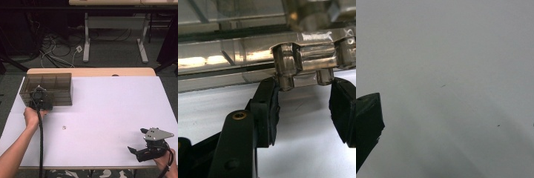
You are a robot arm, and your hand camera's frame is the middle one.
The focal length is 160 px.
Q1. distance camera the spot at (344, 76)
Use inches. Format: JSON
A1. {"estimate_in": 4.4}

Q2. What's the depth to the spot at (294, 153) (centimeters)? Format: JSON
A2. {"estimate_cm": 10.7}

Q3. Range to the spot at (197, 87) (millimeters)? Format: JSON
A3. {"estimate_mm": 107}

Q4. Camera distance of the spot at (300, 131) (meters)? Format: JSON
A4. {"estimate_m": 0.108}

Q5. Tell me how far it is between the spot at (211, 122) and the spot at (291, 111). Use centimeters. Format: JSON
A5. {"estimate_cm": 5.3}

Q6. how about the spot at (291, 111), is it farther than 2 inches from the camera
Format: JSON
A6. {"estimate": true}

